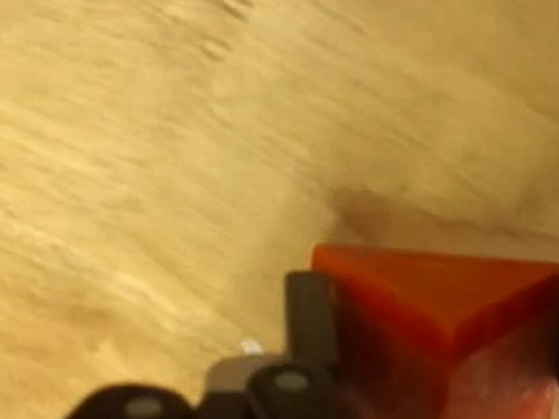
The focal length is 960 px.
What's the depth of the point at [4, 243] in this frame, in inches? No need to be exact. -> 9 inches.
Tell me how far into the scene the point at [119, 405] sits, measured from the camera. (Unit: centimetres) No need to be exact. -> 12 centimetres.
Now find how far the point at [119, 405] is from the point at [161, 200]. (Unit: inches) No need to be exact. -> 4 inches.
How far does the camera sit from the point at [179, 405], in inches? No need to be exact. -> 5 inches.
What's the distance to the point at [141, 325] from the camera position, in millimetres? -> 222 millimetres.
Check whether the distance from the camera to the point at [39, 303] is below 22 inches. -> Yes.
